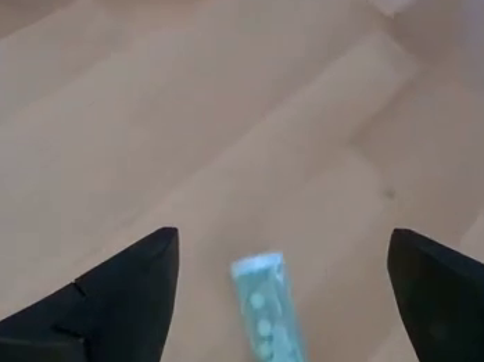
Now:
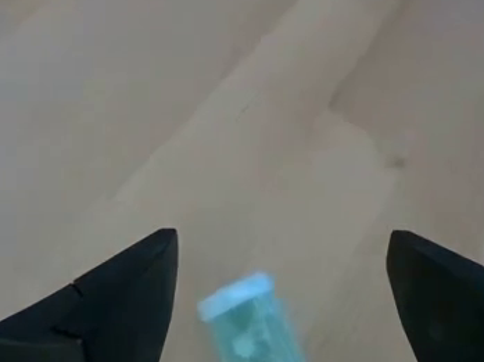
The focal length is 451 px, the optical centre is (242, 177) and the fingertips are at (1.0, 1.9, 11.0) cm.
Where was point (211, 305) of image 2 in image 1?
[240, 267]
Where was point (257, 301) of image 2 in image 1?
[271, 270]
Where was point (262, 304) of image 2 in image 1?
[275, 272]
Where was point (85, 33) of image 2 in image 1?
[179, 59]
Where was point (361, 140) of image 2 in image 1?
[367, 173]
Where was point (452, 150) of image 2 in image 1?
[435, 193]
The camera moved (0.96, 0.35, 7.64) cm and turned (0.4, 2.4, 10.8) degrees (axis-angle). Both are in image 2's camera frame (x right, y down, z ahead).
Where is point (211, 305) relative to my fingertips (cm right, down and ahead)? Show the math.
Same point in image 1: (240, 267)
Lens distortion: small
Corrected for the turn = (240, 267) rotated by (-0.4, -2.4, -10.8) degrees = (238, 271)
Parallax in y = 271 - 305 = -34 px
Pixels from centre = 271 - 177 = 94 px
Depth = (focal length * move down - pixels from centre * move ahead) / parallax = (451 * 0.35 - 94 * 7.64) / (-34) = (157.85 - 718.16) / (-34) = -560.31 / (-34) = 16.5 cm
Right of the camera = (x - centre x) * depth / focal length = (211 - 242) * 16.5 / 451 = -1.1 cm
Down from the camera = (y - centre y) * depth / focal length = (305 - 177) * 16.5 / 451 = 4.7 cm
From the fingertips = (right, down, depth) - fingertips = (-1.1, 4.7, 16.5) - (1.0, 1.9, 11.0) = (-2.1, 2.8, 5.5) cm
Would closing now pinch that exact spot? no
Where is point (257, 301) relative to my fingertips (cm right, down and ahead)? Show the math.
Same point in image 1: (271, 270)
Lens distortion: small
Corrected for the turn = (271, 270) rotated by (-0.4, -2.4, -10.8) degrees = (269, 268)
Parallax in y = 268 - 301 = -33 px
Pixels from centre = 268 - 177 = 91 px
Depth = (focal length * move down - pixels from centre * move ahead) / parallax = (451 * 0.35 - 91 * 7.64) / (-33) = (157.85 - 695.24) / (-33) = -537.39 / (-33) = 16.3 cm
Right of the camera = (x - centre x) * depth / focal length = (257 - 242) * 16.3 / 451 = 0.5 cm
Down from the camera = (y - centre y) * depth / focal length = (301 - 177) * 16.3 / 451 = 4.5 cm
From the fingertips = (right, down, depth) - fingertips = (0.5, 4.5, 16.3) - (1.0, 1.9, 11.0) = (-0.5, 2.6, 5.3) cm
Would closing now pinch that exact spot? no
